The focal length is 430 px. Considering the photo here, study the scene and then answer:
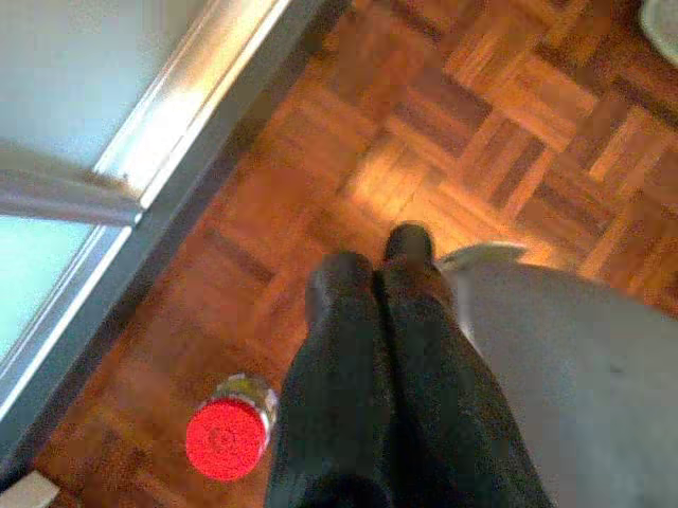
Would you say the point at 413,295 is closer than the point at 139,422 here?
Yes

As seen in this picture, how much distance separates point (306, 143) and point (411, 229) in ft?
0.63

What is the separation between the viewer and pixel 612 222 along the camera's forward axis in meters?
0.62

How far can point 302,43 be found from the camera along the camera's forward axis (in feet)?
1.96

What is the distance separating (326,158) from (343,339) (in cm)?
57.2

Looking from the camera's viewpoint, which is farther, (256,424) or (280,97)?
(280,97)

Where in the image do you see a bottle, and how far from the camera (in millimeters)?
(226, 433), 488 millimeters

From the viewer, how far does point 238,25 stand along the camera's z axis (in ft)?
1.79

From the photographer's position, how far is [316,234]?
24.31 inches

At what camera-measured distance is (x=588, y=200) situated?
0.62m

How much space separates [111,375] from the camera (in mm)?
629

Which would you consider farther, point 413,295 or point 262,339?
point 262,339

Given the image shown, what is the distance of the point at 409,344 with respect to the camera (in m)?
0.06

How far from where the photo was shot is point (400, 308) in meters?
0.07

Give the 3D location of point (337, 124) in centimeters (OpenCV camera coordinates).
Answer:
(-0.7, -18.3, 61.5)

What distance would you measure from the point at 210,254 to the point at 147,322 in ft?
0.45

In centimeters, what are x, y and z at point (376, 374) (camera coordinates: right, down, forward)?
(0.5, 1.7, 5.9)

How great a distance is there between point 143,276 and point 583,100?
0.67m
